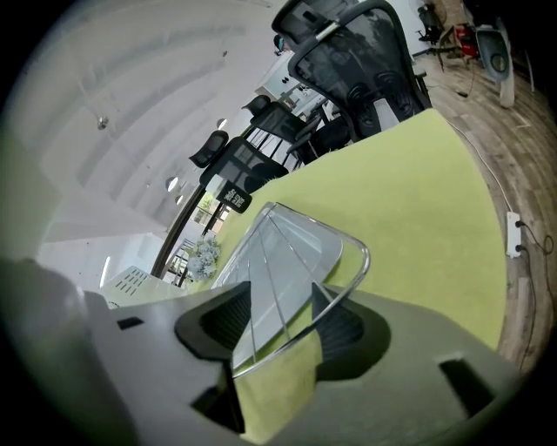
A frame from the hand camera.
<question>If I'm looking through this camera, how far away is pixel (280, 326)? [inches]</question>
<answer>4.7 in</answer>
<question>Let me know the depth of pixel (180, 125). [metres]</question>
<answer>3.159 m</answer>
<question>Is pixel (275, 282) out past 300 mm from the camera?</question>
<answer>no</answer>
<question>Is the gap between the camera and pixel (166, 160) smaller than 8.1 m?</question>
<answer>yes</answer>
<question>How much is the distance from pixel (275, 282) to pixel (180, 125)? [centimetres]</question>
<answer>550.5 cm</answer>
